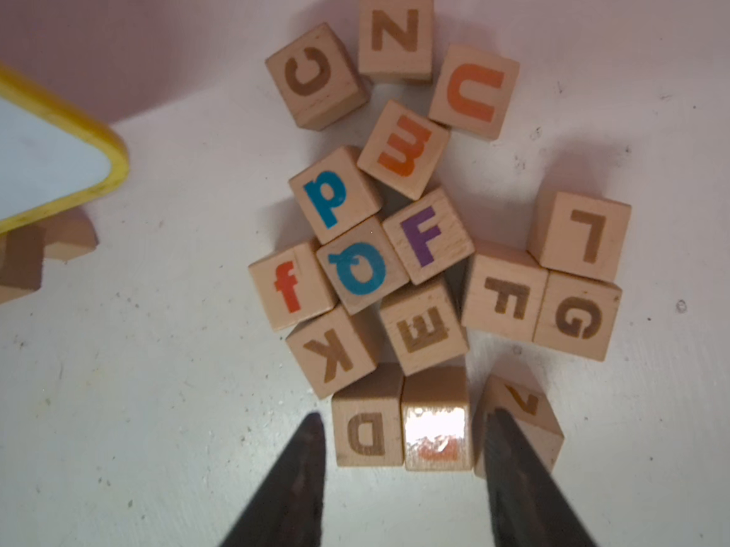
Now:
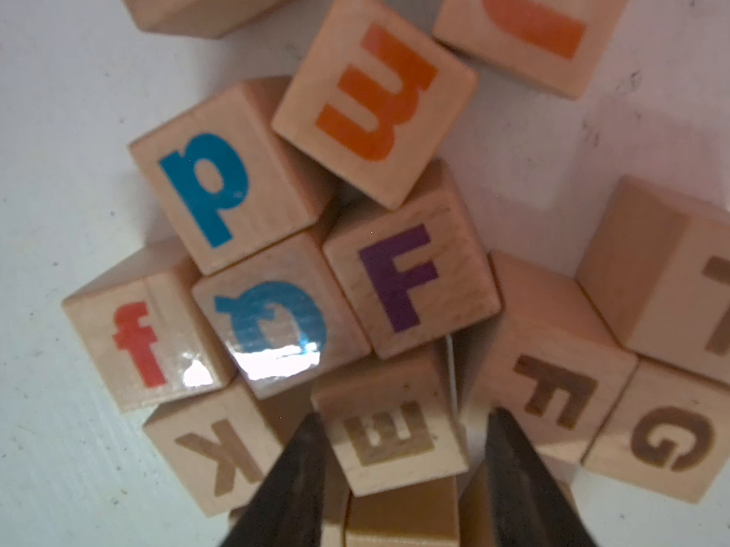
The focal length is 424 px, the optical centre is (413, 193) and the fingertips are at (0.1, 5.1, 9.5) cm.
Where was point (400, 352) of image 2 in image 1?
[425, 280]
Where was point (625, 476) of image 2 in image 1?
[558, 346]
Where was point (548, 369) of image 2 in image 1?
[502, 283]
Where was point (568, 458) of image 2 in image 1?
[524, 338]
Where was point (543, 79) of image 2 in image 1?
[480, 132]
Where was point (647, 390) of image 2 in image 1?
[558, 288]
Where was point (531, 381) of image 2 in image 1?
[495, 292]
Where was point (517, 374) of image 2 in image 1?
[487, 289]
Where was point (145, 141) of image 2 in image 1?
[297, 177]
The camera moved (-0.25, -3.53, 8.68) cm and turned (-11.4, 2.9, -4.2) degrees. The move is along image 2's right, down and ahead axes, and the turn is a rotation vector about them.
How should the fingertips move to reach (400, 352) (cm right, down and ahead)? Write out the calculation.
Same point in image 1: (425, 280)
Lens distortion: small
With the camera's turn undone = (425, 280) rotated by (11.4, -2.9, 4.2) degrees = (400, 194)
Parallax in y = 194 - 352 = -158 px
Pixels from centre = 194 - 193 = 1 px
Depth = (focal length * move down - pixels from centre * move ahead) / parallax = (424 * (-3.53) - 1 * 8.68) / (-158) = (-1496.72 - 8.68) / (-158) = -1505.4 / (-158) = 9.5 cm
Right of the camera ~ -0.3 cm
Down from the camera ~ 3.3 cm
From the fingertips = (right, down, depth) - fingertips = (-0.3, 3.3, 9.5) - (0.1, 5.1, 9.5) = (-0.4, -1.8, 0.0) cm
Between the fingers? maybe
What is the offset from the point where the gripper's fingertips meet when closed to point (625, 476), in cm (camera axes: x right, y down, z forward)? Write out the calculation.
Same point in image 1: (558, 346)
Lens distortion: small
With the camera's turn undone = (558, 346) rotated by (11.4, -2.9, 4.2) degrees = (520, 263)
Parallax in y = 263 - 476 = -213 px
Pixels from centre = 263 - 193 = 70 px
Depth = (focal length * move down - pixels from centre * move ahead) / parallax = (424 * (-3.53) - 70 * 8.68) / (-213) = (-1496.72 - 607.6) / (-213) = -2104.32 / (-213) = 9.9 cm
Right of the camera ~ 5.0 cm
Down from the camera ~ 6.2 cm
From the fingertips = (right, down, depth) - fingertips = (5.0, 6.2, 9.9) - (0.1, 5.1, 9.5) = (4.9, 1.1, 0.4) cm
Between the fingers? maybe
